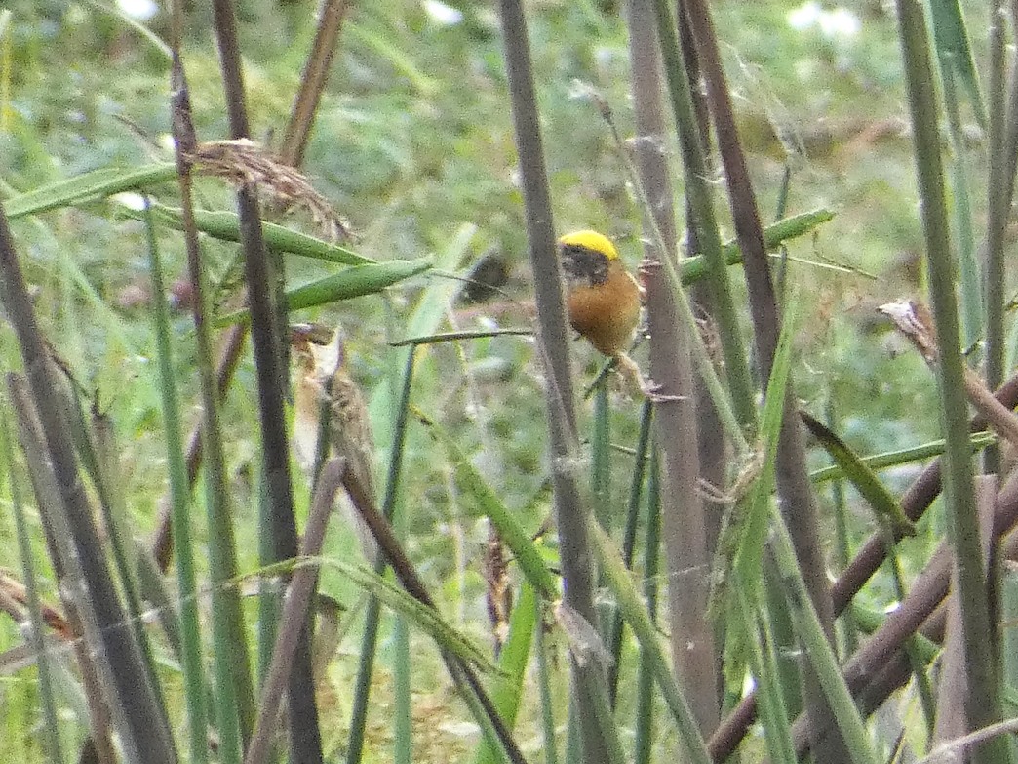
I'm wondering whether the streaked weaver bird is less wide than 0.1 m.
yes

